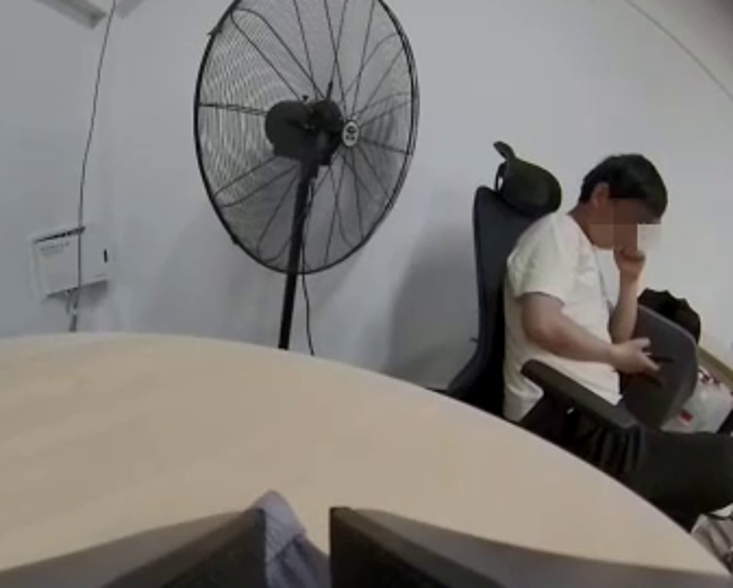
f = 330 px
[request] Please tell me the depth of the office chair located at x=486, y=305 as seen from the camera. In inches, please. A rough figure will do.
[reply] 33in
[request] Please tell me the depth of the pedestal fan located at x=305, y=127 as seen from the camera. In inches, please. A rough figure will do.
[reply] 31in
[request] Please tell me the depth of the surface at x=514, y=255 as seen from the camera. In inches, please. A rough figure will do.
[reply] 32in
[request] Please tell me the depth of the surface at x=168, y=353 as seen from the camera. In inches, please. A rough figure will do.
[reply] 10in
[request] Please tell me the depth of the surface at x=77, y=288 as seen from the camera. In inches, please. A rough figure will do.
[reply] 35in
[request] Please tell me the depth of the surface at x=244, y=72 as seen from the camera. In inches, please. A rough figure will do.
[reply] 23in
